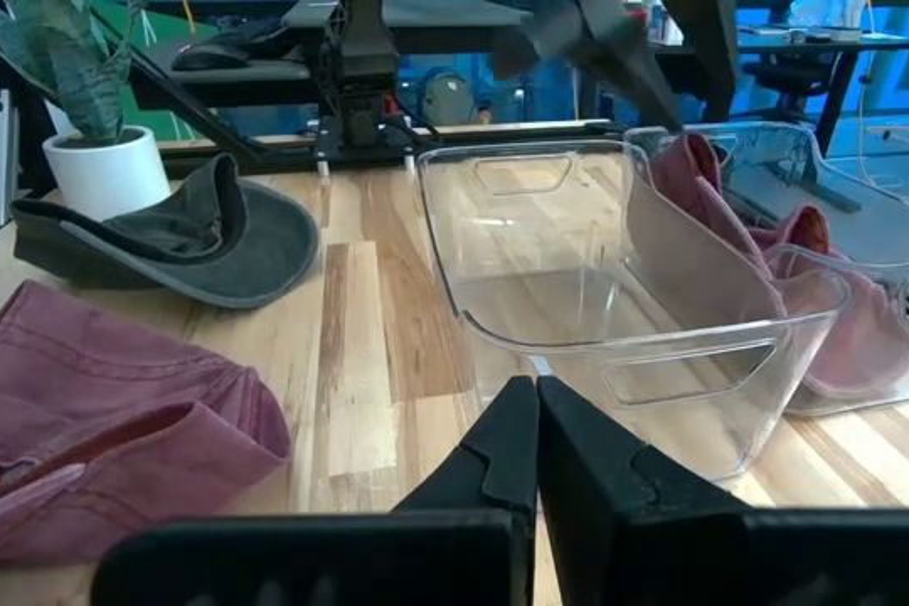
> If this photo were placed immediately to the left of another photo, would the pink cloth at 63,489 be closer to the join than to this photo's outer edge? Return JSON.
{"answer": "no"}
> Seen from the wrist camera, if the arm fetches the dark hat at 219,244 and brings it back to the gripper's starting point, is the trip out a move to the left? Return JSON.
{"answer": "yes"}
